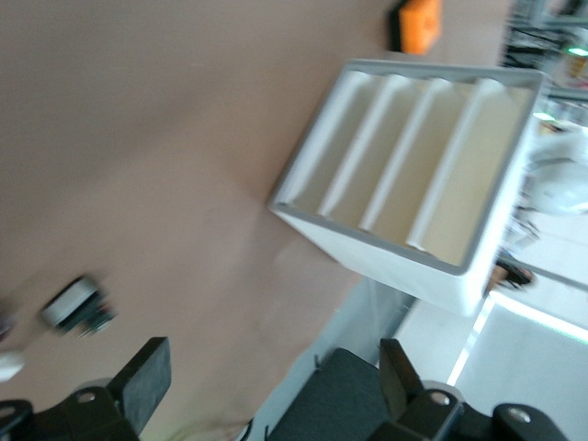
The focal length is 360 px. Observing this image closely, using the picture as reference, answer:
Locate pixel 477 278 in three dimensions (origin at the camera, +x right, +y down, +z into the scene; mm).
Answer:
(231, 70, 454)

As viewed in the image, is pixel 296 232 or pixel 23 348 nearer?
pixel 23 348

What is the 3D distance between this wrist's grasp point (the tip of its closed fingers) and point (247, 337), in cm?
49.9

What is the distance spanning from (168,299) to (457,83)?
1.622 feet

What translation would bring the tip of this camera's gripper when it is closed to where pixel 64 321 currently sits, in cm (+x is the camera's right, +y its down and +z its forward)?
(-20.9, 2.9, 16.9)

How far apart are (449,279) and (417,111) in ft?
0.773

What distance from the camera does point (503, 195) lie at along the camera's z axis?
42.7cm

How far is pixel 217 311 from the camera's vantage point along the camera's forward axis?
21.53 inches

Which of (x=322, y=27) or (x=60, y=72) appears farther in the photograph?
(x=322, y=27)

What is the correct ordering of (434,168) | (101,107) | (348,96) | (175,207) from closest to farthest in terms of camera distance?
(101,107) → (175,207) → (434,168) → (348,96)

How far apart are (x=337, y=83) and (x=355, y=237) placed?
268mm

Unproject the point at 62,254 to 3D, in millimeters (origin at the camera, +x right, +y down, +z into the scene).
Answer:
(-224, 29, 339)

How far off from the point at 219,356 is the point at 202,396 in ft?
0.249

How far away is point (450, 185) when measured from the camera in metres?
0.447

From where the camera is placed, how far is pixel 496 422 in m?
0.096

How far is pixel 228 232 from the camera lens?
19.91 inches

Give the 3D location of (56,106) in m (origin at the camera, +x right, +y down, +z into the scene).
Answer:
(-0.200, -0.099, 0.294)

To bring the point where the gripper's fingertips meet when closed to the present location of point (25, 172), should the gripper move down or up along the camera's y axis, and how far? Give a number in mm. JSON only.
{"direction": "up", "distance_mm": 106}

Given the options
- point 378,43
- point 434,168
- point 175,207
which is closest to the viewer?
point 175,207

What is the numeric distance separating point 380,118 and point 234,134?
0.231 meters

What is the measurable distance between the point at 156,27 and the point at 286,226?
35.7cm

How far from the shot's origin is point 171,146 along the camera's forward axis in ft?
1.279

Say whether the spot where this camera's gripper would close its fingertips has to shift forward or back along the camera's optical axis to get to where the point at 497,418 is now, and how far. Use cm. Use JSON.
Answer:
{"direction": "back", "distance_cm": 6.9}

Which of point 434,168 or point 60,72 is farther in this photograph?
point 434,168

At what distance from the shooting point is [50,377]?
1.217 feet

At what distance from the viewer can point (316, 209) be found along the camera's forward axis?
1.743 ft

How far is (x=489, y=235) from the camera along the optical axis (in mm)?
427
